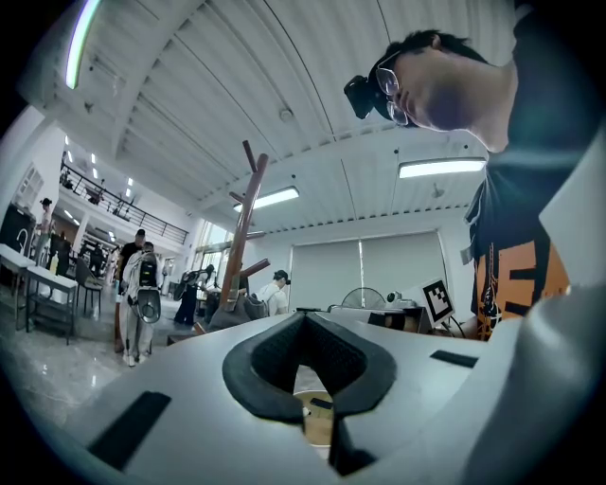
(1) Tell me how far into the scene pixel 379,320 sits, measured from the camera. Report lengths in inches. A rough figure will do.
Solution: The z-distance from the camera to pixel 379,320 is 7 in.
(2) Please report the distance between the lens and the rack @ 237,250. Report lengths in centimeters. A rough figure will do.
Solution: The camera is separated from the rack @ 237,250 by 32 cm.
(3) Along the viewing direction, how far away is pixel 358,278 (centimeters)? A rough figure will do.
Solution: Relative to the camera, pixel 358,278 sits at a depth of 293 cm.
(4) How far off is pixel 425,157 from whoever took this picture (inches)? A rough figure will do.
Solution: The camera sees pixel 425,157 at a depth of 54 in.
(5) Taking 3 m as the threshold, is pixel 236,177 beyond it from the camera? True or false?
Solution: False.
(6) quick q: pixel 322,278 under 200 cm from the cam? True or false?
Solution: False.
